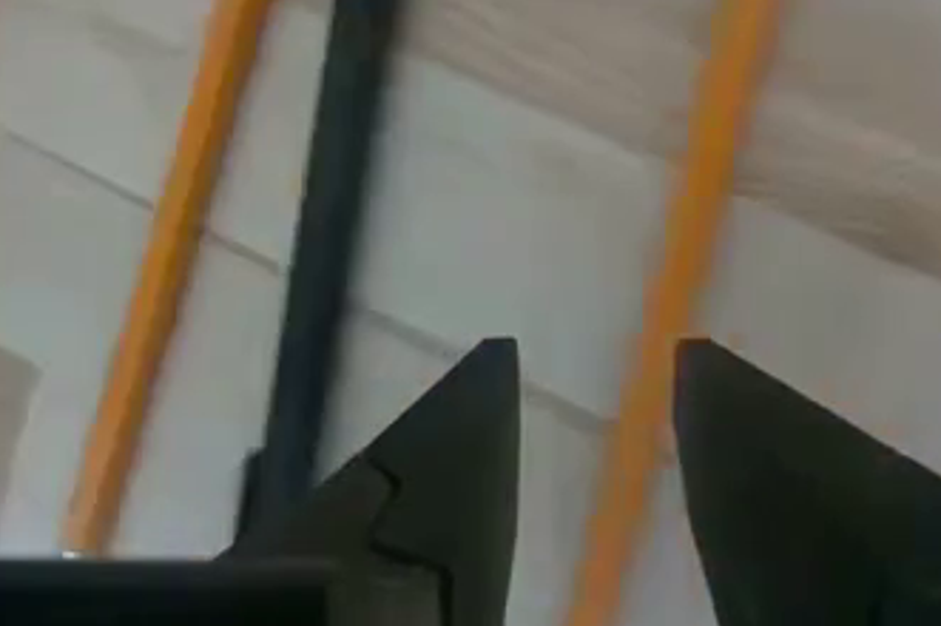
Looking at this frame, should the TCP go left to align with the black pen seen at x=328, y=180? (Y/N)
Y

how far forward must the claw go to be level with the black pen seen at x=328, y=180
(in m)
0.049 m

